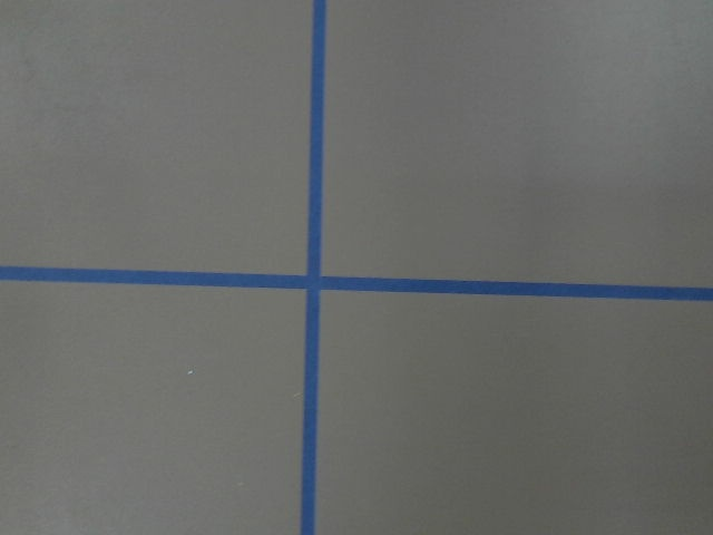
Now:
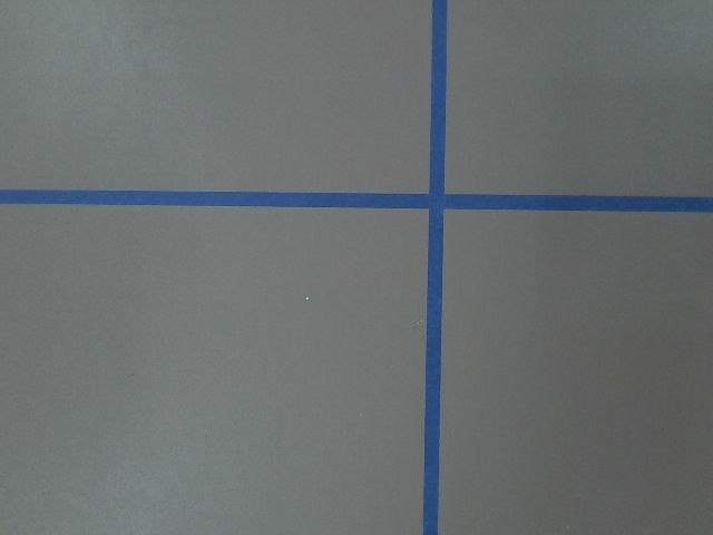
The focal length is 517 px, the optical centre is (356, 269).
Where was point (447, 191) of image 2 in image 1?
[323, 273]
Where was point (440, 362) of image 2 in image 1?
[315, 432]
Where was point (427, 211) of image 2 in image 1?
[304, 291]
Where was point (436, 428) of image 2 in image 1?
[310, 495]
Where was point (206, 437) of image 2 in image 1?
[87, 509]
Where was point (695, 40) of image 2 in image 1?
[539, 146]
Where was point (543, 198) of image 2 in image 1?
[408, 282]
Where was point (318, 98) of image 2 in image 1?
[205, 185]
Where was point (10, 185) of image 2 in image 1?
out of view
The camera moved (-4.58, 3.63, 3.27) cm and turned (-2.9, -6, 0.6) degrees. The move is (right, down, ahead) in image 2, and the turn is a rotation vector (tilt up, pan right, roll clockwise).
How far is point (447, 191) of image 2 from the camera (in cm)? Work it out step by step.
Match in image 1: (323, 273)
Lens distortion: small
Without the rotation = (323, 273) rotated by (2.9, 6, -0.6) degrees = (377, 247)
Shift in x = 377 - 447 = -70 px
Pixels from centre = 377 - 356 = 21 px
Depth = (focal length * move right - pixels from centre * move ahead) / shift = (517 * (-4.58) - 21 * 3.27) / (-70) = (-2367.86 - 68.67) / (-70) = -2436.53 / (-70) = 34.8 cm
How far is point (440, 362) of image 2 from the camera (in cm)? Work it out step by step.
Match in image 1: (315, 432)
Lens distortion: small
Without the rotation = (315, 432) rotated by (2.9, 6, -0.6) degrees = (371, 403)
Shift in x = 371 - 440 = -69 px
Pixels from centre = 371 - 356 = 15 px
Depth = (focal length * move right - pixels from centre * move ahead) / shift = (517 * (-4.58) - 15 * 3.27) / (-69) = (-2367.86 - 49.05) / (-69) = -2416.91 / (-69) = 35.0 cm
